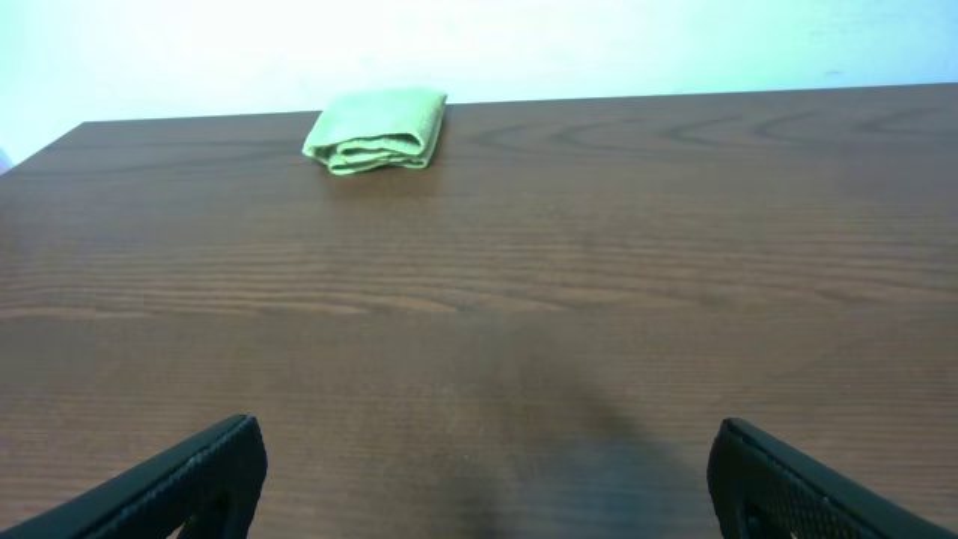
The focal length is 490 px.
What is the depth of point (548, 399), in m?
0.273
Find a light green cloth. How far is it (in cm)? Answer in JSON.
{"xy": [374, 132], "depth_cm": 45.4}
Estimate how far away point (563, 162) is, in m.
0.474
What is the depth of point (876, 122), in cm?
49.6
